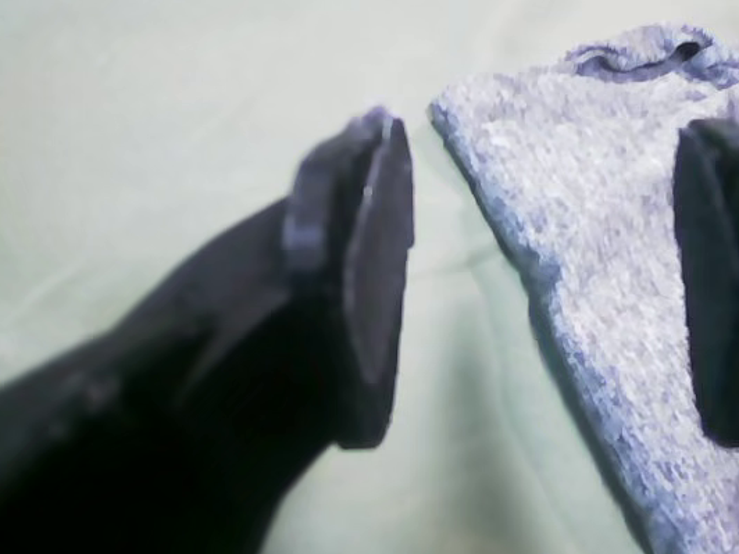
farther of the spot at pixel (413, 431) and the T-shirt at (606, 175): T-shirt at (606, 175)
estimated depth of the spot at pixel (620, 182) (millimeters): 271
front-most of the spot at pixel (598, 128), the spot at pixel (686, 374): spot at pixel (686, 374)
sensor-to-spot at pixel (435, 193) distance (millimeters): 265
